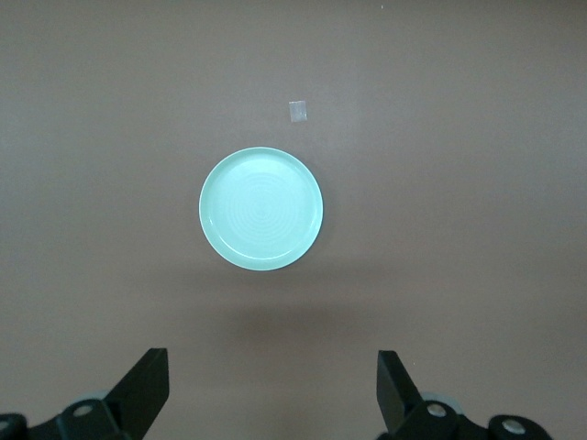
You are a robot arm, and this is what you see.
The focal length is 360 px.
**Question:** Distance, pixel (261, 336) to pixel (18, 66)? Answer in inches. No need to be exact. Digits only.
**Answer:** 21

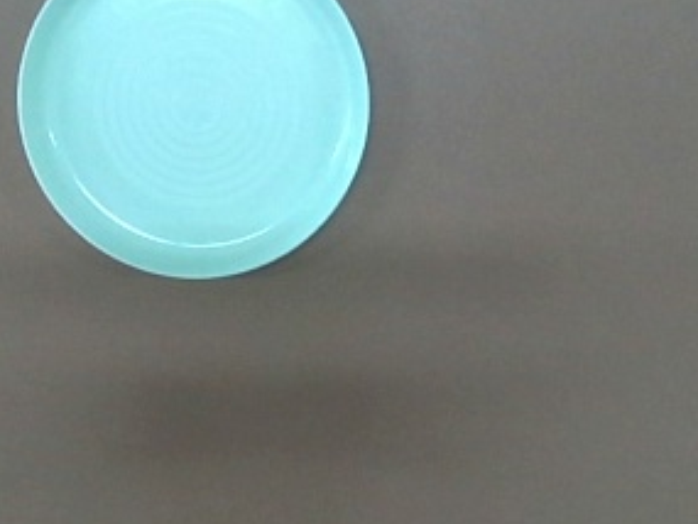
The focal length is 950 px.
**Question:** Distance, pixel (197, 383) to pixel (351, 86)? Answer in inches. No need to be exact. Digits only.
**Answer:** 7

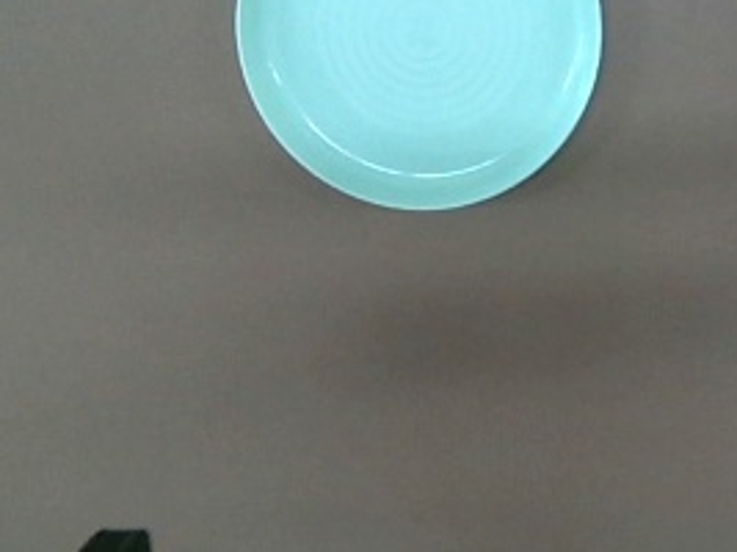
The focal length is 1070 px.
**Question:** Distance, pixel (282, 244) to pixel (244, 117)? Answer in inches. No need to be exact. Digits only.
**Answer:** 3

